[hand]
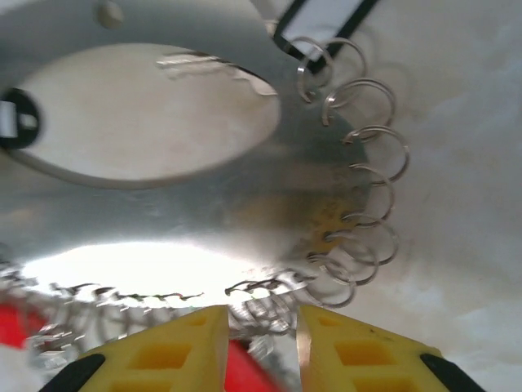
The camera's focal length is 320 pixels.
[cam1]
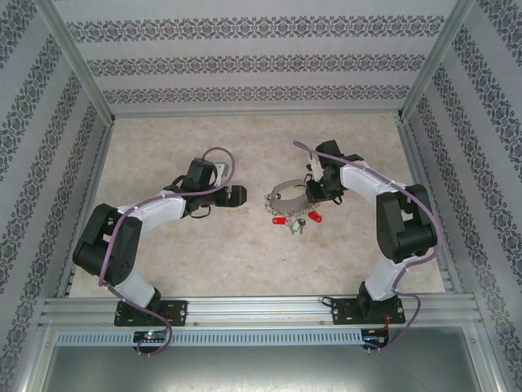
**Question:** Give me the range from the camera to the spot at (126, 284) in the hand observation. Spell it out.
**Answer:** one hundred thirty-seven millimetres

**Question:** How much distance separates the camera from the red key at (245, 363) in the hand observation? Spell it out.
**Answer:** one hundred thirty-four millimetres

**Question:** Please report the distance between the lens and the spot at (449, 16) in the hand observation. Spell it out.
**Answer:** one hundred three millimetres

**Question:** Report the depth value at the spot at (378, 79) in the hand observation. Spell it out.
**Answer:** one hundred nine millimetres

